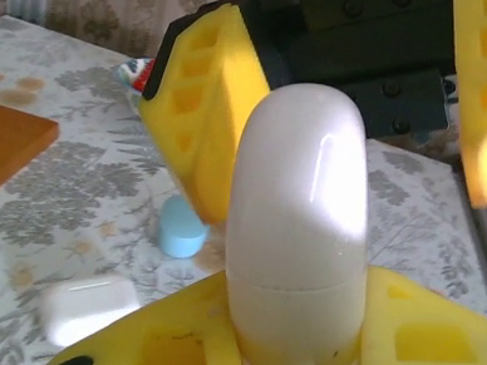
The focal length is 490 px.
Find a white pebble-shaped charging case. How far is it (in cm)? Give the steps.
Pixel: (298, 232)
Edges: (226, 233), (367, 233)
Apparent size = 367 - 226 = 141 px
Actual size ~ 1.9 cm
Depth = focal length * actual size / apparent size = 490 * 1.9 / 141 = 6.6 cm
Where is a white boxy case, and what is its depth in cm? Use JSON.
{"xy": [89, 307], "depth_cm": 30.5}
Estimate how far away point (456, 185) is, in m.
0.665
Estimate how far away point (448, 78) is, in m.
0.166
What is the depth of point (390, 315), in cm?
7.1
